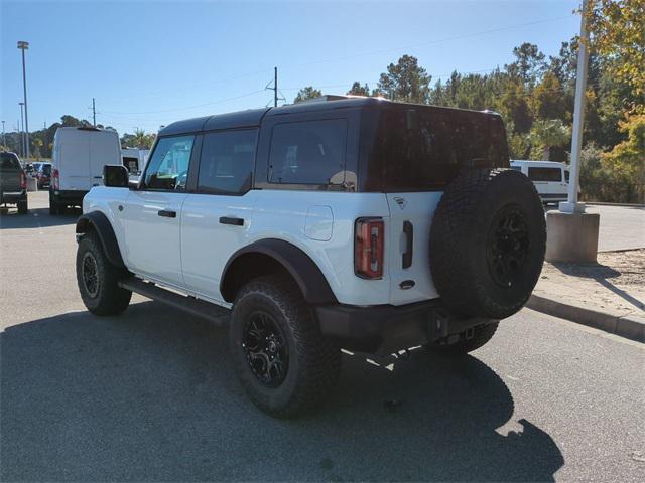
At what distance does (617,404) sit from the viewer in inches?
147

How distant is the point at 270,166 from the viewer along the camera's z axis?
368 cm

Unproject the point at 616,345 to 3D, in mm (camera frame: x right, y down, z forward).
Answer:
(2815, 1000, 5031)

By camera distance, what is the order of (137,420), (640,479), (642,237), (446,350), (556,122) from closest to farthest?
(640,479) < (137,420) < (446,350) < (642,237) < (556,122)

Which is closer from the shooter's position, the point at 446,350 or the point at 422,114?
the point at 422,114

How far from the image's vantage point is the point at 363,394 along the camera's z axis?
381cm

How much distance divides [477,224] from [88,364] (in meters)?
3.25

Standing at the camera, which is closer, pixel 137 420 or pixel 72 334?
pixel 137 420

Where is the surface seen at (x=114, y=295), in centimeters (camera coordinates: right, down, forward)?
(-218, 56, 550)

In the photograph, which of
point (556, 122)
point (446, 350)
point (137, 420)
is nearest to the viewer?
point (137, 420)

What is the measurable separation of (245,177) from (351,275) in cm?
130

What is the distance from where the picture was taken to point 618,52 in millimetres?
8656

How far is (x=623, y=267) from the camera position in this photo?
27.4 feet

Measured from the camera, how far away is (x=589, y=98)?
3897 centimetres

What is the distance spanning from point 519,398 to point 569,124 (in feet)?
166

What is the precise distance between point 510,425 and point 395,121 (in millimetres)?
2064

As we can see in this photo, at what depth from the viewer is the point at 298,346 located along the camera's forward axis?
126 inches

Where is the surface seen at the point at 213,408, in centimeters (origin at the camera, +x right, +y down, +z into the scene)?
(-74, 113, 355)

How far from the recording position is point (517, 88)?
57.5m

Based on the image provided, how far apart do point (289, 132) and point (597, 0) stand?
22.6 ft

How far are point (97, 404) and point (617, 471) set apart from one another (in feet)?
10.6

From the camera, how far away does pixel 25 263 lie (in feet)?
28.3

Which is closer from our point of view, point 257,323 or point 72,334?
point 257,323
